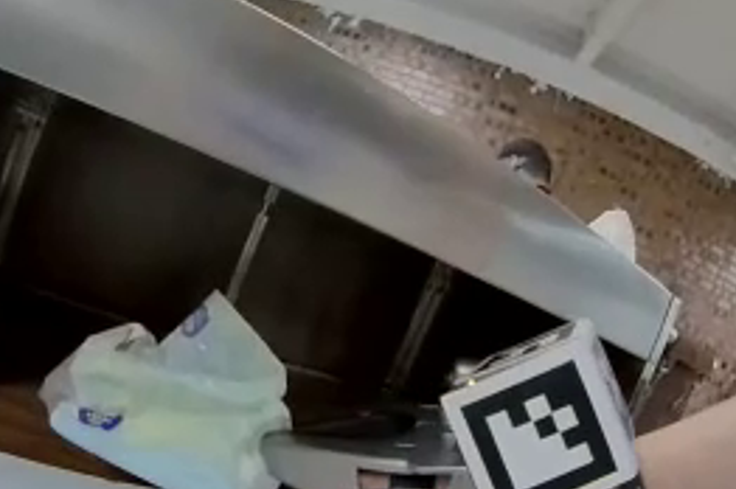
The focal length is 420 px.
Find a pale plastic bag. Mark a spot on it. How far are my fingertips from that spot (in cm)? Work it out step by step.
Where the fingertips would meet: pixel (364, 487), depth ≈ 11.0 cm
Pale plastic bag: pixel (181, 411), depth ≈ 26.1 cm
Ahead = object depth - fingertip depth = 26.1 - 11.0 = 15.1 cm
Right of the fingertips ≈ -10.8 cm
Down from the fingertips ≈ 2.4 cm
Distance = √(ahead² + right² + down²) = √(15.1² + (-10.8)² + 2.4²) = 18.7 cm
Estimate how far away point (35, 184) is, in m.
0.500
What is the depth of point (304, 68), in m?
0.202
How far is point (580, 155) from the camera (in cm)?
218.4
